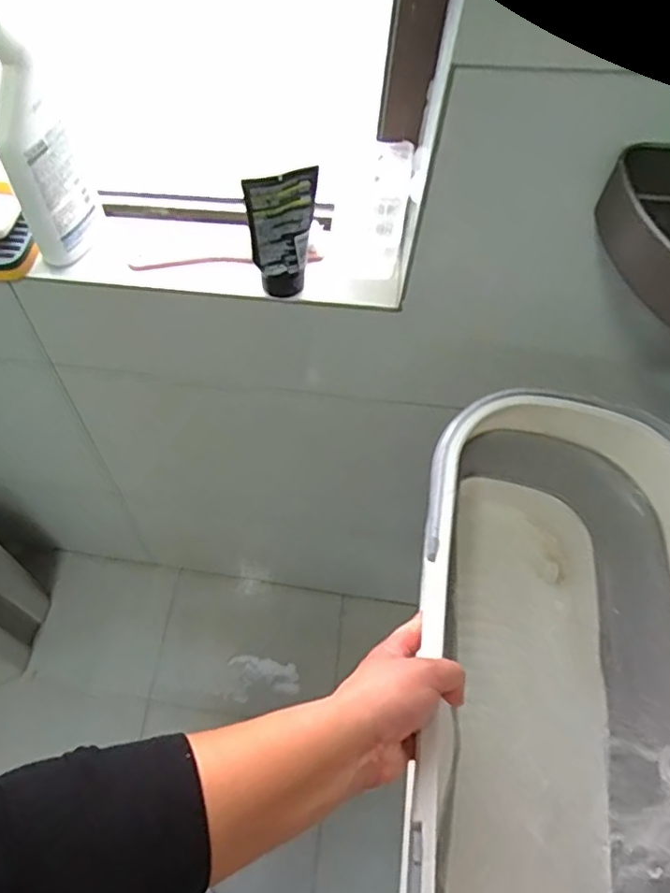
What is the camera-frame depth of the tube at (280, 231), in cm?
61.2
